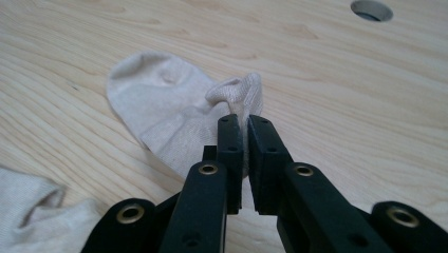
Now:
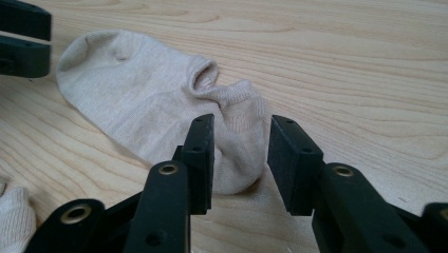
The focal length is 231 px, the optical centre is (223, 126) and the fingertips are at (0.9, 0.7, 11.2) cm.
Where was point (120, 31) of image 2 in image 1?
[171, 55]
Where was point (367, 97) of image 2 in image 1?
[379, 150]
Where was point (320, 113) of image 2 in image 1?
[345, 159]
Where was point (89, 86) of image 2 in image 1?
[136, 102]
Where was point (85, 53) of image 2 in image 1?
[136, 68]
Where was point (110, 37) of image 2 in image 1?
[161, 59]
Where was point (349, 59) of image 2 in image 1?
[365, 115]
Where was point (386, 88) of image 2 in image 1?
[393, 143]
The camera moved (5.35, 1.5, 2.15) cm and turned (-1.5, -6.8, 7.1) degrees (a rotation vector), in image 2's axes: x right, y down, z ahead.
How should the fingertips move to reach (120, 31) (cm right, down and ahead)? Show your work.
Same point in image 1: (171, 55)
Lens distortion: small
With the camera's turn undone = (171, 55) rotated by (1.5, 6.8, -7.1) degrees = (190, 55)
Shift in x = 190 - 120 = 70 px
Pixels from centre = 190 - 223 = -33 px
Depth = (focal length × move right - pixels from centre × move ahead) / shift = (231 × 5.35 - (-33) × 2.15) / 70 = (1235.85 - (-70.95)) / 70 = 1306.8 / 70 = 18.7 cm
Right of the camera = (x - centre x) × depth / focal length = (120 - 223) × 18.7 / 231 = -8.3 cm
Down from the camera = (y - centre y) × depth / focal length = (31 - 126) × 18.7 / 231 = -7.7 cm
From the fingertips = (right, down, depth) - fingertips = (-8.3, -7.7, 18.7) - (0.9, 0.7, 11.2) = (-9.2, -8.4, 7.5) cm
If I closed now, would that point be between the fingertips? no
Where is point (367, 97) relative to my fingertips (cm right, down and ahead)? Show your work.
Same point in image 1: (379, 150)
Lens distortion: small
With the camera's turn undone = (379, 150) rotated by (1.5, 6.8, -7.1) degrees = (424, 123)
Shift in x = 424 - 367 = 57 px
Pixels from centre = 424 - 223 = 201 px
Depth = (focal length × move right - pixels from centre × move ahead) / shift = (231 × 5.35 - 201 × 2.15) / 57 = (1235.85 - 432.15) / 57 = 803.7 / 57 = 14.1 cm
Right of the camera = (x - centre x) × depth / focal length = (367 - 223) × 14.1 / 231 = 8.8 cm
Down from the camera = (y - centre y) × depth / focal length = (97 - 126) × 14.1 / 231 = -1.8 cm
From the fingertips = (right, down, depth) - fingertips = (8.8, -1.8, 14.1) - (0.9, 0.7, 11.2) = (7.9, -2.5, 2.9) cm
If I closed now, would that point be between the fingertips? no
